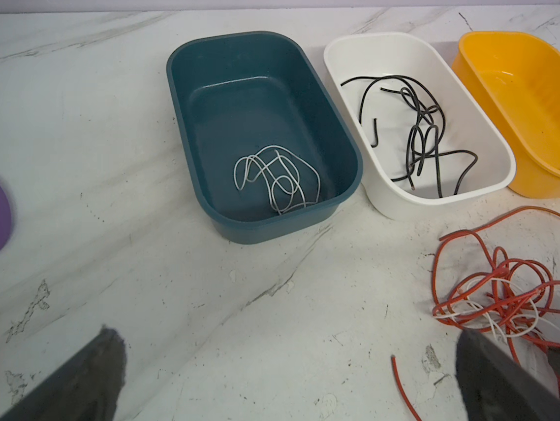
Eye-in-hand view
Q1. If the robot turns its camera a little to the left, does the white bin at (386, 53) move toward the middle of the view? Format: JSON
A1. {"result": "no"}

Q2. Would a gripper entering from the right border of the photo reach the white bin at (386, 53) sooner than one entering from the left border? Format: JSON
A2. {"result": "yes"}

